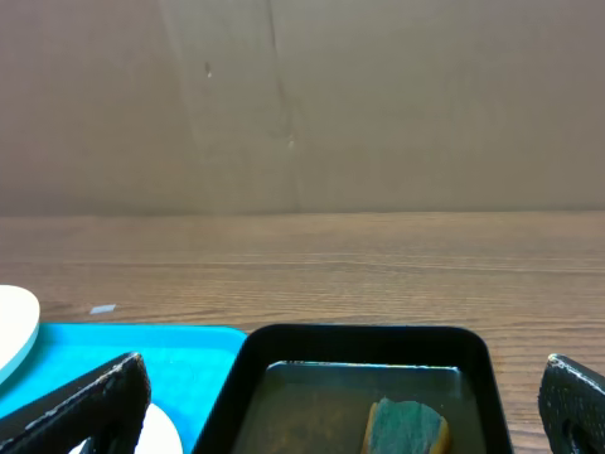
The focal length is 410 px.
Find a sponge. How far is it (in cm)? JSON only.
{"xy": [409, 429], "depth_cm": 25.2}
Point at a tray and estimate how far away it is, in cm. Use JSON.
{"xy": [187, 352], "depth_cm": 37.2}
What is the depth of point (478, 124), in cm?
54.3
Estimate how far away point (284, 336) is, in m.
0.33
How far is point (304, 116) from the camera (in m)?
0.57
